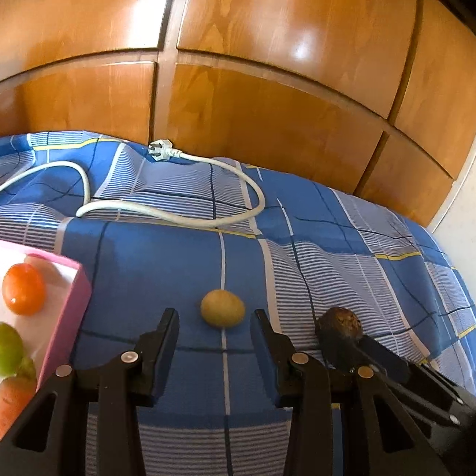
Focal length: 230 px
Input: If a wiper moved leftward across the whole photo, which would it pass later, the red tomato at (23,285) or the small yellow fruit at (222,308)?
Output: the red tomato
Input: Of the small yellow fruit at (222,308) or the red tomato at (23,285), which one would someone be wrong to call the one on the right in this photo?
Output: the red tomato
